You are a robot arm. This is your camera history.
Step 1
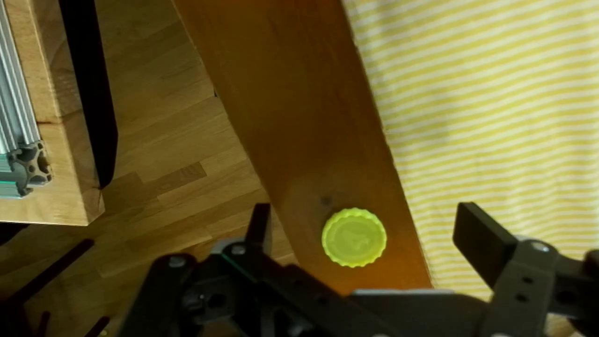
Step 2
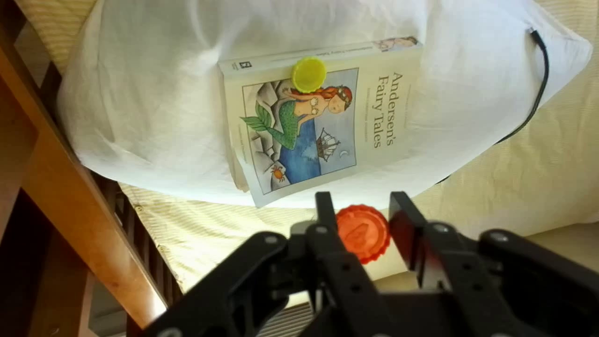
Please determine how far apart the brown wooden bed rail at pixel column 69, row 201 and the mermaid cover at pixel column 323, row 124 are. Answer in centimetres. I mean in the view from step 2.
33.6 cm
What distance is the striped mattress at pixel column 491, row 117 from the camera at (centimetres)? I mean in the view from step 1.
25.2 cm
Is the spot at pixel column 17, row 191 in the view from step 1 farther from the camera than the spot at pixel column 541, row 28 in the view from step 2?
No
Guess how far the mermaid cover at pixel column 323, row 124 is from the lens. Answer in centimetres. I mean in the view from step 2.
33.7 cm
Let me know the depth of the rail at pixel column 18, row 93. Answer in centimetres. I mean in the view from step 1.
26.4 cm
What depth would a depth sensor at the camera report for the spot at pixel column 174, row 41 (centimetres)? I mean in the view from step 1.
98.3 cm
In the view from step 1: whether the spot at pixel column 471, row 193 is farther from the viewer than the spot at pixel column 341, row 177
Yes
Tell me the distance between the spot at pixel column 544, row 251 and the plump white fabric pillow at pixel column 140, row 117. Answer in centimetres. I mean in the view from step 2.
30.7 cm
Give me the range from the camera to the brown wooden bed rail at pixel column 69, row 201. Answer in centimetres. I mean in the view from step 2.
43.0 cm
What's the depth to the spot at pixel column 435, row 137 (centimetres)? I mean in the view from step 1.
25.9 cm
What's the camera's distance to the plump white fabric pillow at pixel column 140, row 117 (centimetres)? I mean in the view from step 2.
30.8 cm
